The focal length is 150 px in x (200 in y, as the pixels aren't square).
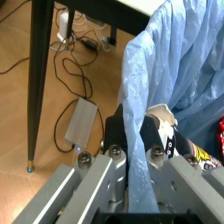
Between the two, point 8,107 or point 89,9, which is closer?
point 89,9

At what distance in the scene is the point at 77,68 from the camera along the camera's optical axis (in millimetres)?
1144

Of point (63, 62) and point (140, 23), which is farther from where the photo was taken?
point (63, 62)

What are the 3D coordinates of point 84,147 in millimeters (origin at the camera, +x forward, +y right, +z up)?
(875, -160, -153)

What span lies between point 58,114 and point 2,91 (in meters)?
0.33

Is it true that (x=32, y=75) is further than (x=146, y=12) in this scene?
Yes

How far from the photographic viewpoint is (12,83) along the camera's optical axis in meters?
0.93

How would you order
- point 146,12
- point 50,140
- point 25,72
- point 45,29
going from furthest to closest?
point 25,72
point 50,140
point 45,29
point 146,12

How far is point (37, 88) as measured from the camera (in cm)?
45.0

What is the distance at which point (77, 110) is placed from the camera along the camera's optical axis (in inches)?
37.37

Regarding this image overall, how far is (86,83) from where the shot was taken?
3.638 ft

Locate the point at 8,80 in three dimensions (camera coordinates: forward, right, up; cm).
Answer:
(92.7, -63.4, 14.6)

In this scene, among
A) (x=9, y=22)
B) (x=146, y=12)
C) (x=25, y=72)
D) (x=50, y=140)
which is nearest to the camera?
(x=146, y=12)

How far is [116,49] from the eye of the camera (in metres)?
1.38

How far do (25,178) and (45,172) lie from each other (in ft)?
0.29

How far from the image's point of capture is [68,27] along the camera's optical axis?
1.07 meters

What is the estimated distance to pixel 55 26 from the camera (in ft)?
4.10

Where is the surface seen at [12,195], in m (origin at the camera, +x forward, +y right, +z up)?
(0.701, -0.460, -0.290)

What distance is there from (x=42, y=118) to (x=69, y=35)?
51.1cm

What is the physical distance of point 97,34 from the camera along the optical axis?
4.436ft

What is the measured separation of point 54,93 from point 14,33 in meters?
0.47

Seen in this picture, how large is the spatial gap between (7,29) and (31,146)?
32.69 inches

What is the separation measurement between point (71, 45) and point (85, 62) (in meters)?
0.16
